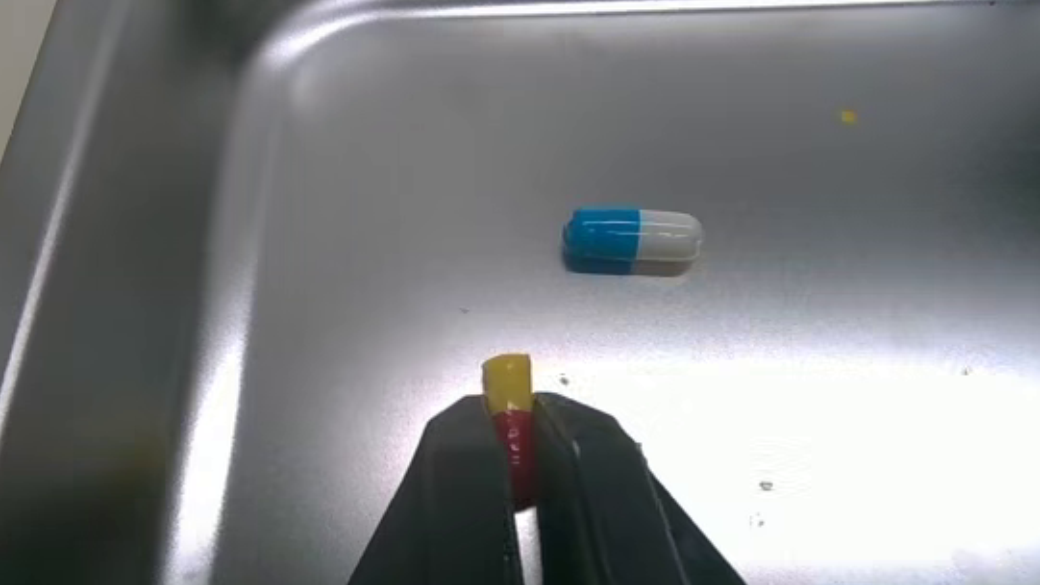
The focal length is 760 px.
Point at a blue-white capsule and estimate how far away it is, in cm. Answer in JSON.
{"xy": [616, 237], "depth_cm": 10.7}
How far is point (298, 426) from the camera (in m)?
0.104
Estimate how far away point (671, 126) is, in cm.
12.0
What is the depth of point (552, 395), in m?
0.097
